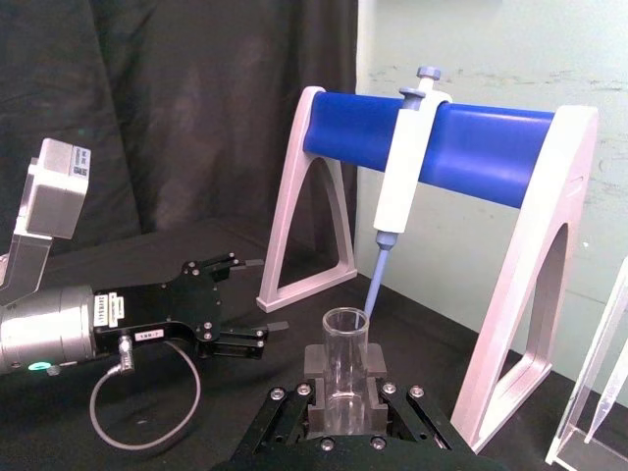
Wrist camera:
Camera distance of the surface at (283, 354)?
Around 43.4cm.
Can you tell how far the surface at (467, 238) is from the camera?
Close to 76.3cm.
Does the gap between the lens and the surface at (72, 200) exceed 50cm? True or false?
false
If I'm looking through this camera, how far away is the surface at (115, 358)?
It's roughly 42.1cm from the lens.
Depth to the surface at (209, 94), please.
The surface at (209, 94) sits about 69.7cm away.
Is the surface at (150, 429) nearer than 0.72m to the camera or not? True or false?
true
